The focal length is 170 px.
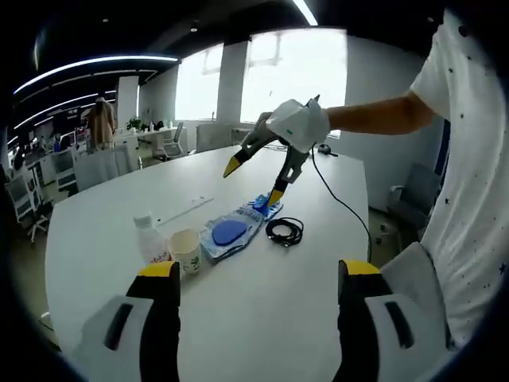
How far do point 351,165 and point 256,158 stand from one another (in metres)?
0.856

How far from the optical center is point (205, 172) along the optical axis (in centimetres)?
87.2

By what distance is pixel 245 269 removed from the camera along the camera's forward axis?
35.1cm

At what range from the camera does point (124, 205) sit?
504 mm

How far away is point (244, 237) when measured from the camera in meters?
0.446

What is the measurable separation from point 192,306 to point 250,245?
22.3cm

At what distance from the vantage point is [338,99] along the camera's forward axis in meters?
1.935

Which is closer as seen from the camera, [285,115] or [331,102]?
[285,115]

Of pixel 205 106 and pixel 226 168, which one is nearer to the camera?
pixel 226 168

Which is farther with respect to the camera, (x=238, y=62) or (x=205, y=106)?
(x=205, y=106)

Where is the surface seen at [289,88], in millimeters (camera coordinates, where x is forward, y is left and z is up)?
(2261, -485, 1578)

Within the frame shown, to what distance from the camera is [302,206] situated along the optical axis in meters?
0.633

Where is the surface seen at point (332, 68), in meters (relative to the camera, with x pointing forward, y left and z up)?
(1.794, -1.061, 1.749)

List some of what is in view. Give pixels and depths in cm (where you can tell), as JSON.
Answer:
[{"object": "blue wipes pack", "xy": [231, 232], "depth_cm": 44.7}, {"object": "white round table", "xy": [262, 318], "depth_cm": 24.1}, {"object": "paper cup", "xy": [186, 251], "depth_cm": 30.9}, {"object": "person", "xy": [102, 123]}, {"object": "clear water bottle", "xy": [147, 239]}, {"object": "black cable coil", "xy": [284, 231]}]

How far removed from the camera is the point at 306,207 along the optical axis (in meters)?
0.622

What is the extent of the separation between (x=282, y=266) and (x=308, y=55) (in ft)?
9.190

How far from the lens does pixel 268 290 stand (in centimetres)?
30.2

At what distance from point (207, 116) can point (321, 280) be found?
3.707 metres
